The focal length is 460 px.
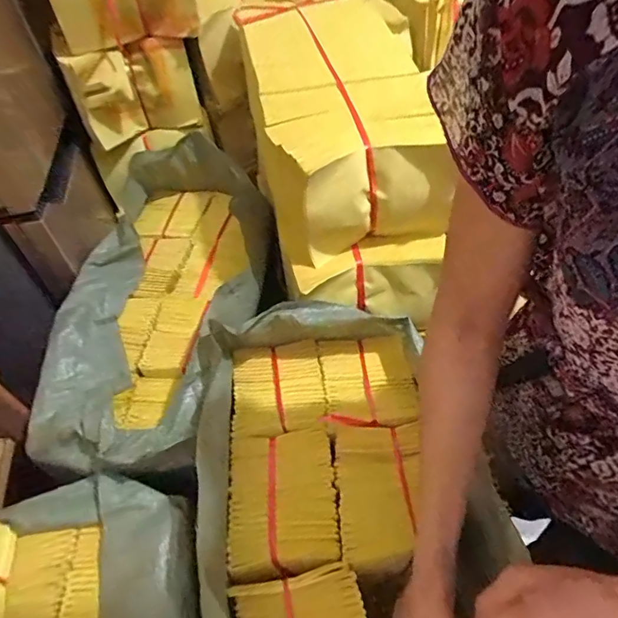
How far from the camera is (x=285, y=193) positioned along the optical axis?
83.6 cm

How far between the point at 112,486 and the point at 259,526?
0.560 ft

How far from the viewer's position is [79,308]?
0.695 metres

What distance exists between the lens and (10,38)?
71.9cm

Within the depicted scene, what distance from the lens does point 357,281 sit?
0.674 m

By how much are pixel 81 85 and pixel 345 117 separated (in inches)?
19.21

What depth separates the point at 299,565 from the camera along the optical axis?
1.548ft

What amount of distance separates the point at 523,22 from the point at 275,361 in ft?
1.616

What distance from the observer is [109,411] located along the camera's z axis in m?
0.556

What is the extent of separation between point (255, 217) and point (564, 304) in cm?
56.9

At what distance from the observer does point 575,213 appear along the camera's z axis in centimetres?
22.9

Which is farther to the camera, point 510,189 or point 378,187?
point 378,187

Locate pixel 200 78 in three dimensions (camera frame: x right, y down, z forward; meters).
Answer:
(-0.238, -0.508, 1.010)

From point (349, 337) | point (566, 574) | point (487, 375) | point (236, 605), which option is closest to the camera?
point (566, 574)

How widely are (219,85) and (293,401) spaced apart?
2.113 feet

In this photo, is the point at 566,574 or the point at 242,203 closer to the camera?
the point at 566,574

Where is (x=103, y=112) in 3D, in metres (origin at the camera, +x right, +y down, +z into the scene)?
(-0.384, -0.367, 0.859)

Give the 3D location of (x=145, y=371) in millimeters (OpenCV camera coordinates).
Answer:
(-226, 86, 636)

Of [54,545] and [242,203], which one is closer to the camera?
[54,545]

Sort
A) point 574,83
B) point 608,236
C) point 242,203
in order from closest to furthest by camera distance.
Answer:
point 574,83
point 608,236
point 242,203

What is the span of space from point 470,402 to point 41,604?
46.7 cm

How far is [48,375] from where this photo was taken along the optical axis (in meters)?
0.617

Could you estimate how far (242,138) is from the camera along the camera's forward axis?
42.17 inches
